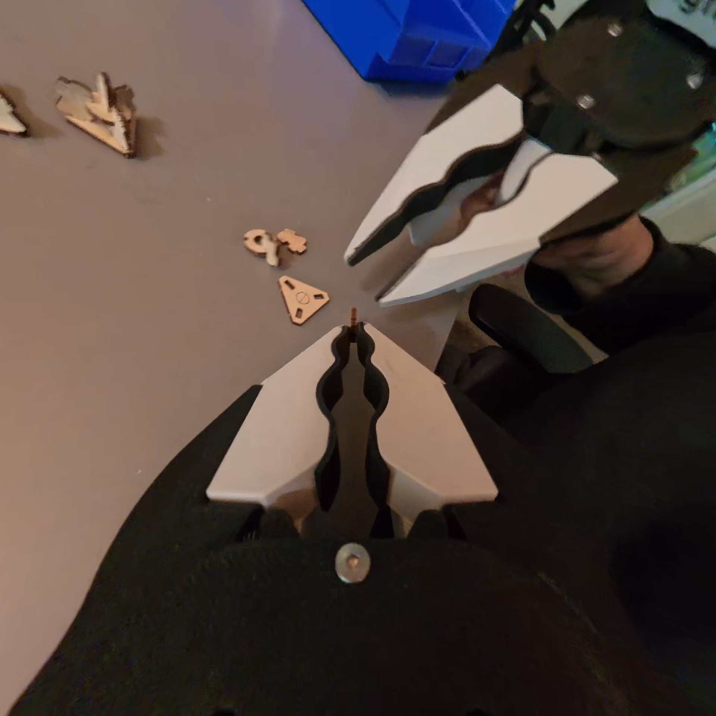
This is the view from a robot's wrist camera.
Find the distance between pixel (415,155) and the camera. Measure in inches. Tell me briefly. Relative to the camera, pixel (415,155) sits at a depth of 5.0 inches.
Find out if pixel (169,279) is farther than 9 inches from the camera no
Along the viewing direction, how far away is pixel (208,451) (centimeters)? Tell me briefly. Along the camera's viewing axis, pixel (208,451) is 7.4 centimeters out.
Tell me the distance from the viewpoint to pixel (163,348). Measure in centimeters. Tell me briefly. Pixel (163,348) sits 12.8 centimeters from the camera.
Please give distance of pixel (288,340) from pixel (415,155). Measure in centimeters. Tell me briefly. The estimated distance from pixel (415,155) to pixel (288,340) is 10.3 centimeters.
